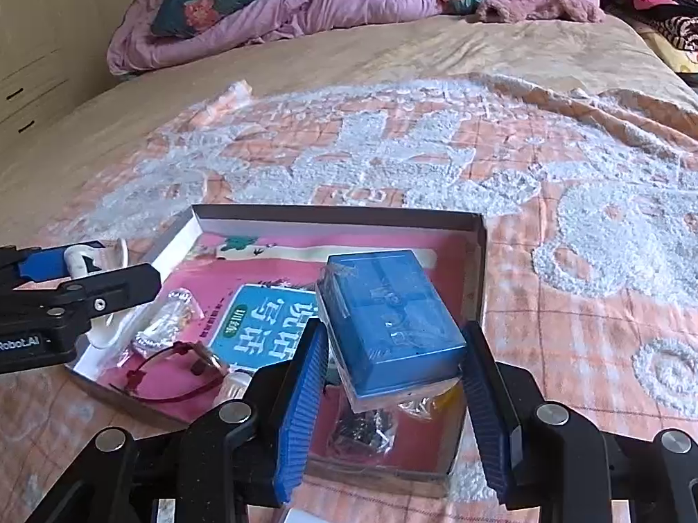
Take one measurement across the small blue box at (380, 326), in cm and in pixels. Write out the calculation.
Physical size: about 3.3 cm
Edges: (332, 342), (445, 306)
Size in the image = sqrt((445 - 332)^2 + (342 - 306)^2) = 119 px
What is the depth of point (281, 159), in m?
0.57
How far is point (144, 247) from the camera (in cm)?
41.9
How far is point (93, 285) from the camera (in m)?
0.15
